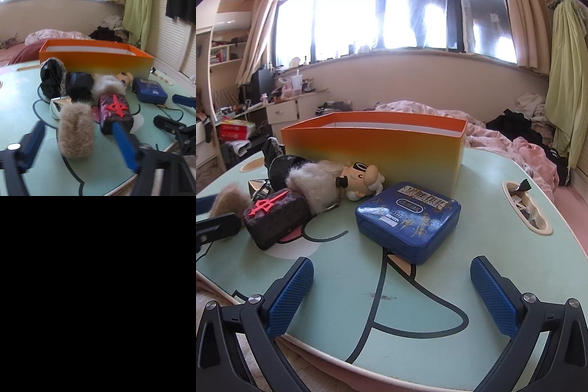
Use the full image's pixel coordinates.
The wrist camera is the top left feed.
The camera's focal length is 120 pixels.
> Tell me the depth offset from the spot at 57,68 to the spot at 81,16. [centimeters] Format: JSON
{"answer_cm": 101.5}
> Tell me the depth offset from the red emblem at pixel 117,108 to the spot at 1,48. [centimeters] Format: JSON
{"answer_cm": 74.1}
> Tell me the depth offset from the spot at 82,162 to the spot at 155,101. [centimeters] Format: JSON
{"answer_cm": 9.9}
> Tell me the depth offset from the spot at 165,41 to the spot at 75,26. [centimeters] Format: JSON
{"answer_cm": 31.0}
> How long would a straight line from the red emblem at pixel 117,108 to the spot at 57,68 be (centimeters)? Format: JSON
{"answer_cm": 9.9}
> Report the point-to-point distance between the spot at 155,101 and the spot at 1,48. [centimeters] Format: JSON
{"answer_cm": 144.3}
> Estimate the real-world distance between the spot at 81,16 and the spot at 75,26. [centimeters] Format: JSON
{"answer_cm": 15.1}
